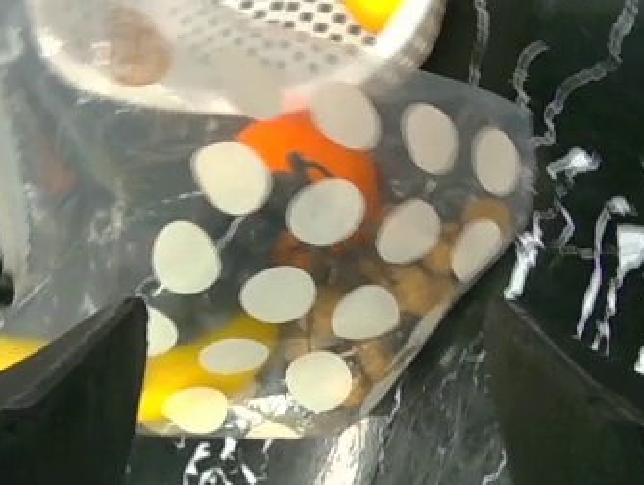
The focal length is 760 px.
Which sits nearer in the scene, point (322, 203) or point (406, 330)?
point (322, 203)

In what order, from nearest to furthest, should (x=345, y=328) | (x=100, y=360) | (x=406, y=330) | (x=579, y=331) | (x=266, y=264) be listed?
(x=100, y=360)
(x=266, y=264)
(x=345, y=328)
(x=406, y=330)
(x=579, y=331)

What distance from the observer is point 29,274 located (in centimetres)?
27.0

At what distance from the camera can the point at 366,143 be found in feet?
0.944

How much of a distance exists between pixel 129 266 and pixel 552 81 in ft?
0.761

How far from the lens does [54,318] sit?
29.4cm

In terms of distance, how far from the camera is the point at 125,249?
0.278 meters

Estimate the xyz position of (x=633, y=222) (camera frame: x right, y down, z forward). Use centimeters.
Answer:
(14.9, -1.0, 35.8)

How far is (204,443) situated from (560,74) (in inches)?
11.12

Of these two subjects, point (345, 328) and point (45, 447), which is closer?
point (45, 447)

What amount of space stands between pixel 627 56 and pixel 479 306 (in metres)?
0.144

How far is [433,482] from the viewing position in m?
0.384

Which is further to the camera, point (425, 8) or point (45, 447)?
point (425, 8)

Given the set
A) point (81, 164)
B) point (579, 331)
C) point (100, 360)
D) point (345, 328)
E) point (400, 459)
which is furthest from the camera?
point (400, 459)

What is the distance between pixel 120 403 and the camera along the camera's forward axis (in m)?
0.131

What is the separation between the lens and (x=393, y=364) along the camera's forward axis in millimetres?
352

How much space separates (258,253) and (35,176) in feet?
0.277

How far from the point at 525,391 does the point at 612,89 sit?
285 mm

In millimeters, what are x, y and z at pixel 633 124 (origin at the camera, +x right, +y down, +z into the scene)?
(151, -57, 363)

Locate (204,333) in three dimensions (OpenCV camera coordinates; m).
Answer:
(-0.047, 0.036, 0.303)

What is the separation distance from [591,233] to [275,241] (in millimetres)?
168

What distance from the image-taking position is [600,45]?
0.373m

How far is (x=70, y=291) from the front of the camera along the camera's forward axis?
0.285 m
